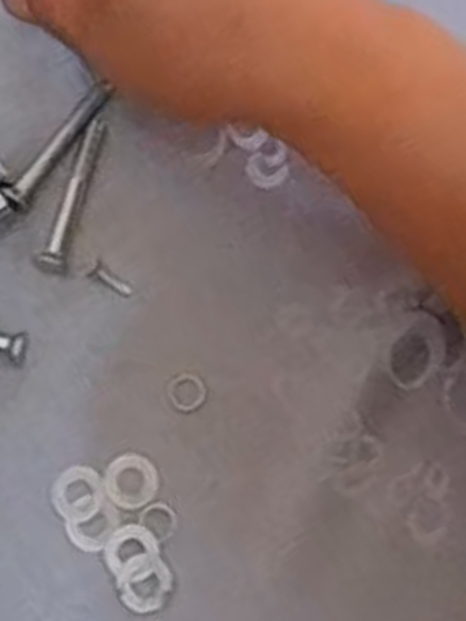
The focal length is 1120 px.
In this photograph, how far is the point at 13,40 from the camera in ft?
1.26

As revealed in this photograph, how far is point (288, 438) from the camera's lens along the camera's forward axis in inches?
14.07

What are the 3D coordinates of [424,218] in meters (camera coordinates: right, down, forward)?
(0.053, -0.026, 0.319)

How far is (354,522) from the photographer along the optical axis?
35.3 centimetres

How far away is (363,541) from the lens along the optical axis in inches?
13.86

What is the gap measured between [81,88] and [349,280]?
0.368 feet

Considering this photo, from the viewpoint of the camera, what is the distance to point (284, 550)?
349 millimetres

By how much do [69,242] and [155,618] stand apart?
0.12 metres

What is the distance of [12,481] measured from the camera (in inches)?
13.68

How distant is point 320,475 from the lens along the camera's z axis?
355 mm

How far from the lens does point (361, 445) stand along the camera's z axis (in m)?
0.36

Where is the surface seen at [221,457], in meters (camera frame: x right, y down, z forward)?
(-0.004, 0.045, 0.354)

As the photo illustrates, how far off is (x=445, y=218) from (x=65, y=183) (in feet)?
0.42

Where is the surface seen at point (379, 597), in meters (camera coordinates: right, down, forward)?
(0.043, 0.084, 0.348)

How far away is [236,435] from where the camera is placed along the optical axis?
35.6 centimetres
